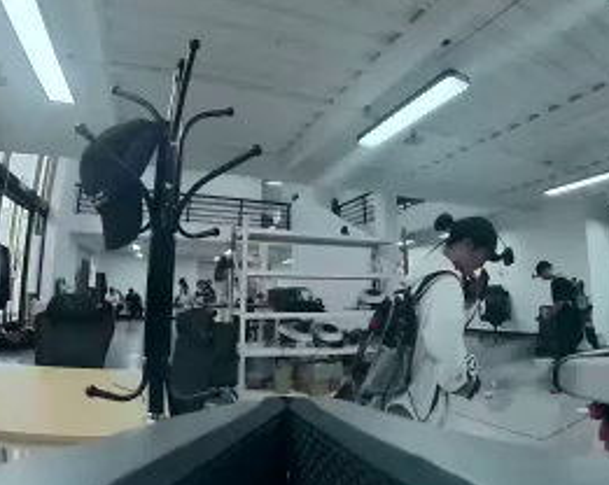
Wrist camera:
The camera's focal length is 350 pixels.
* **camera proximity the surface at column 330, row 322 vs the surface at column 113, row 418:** the surface at column 113, row 418
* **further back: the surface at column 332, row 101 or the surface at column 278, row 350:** the surface at column 278, row 350
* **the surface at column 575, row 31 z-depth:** 6.0 ft
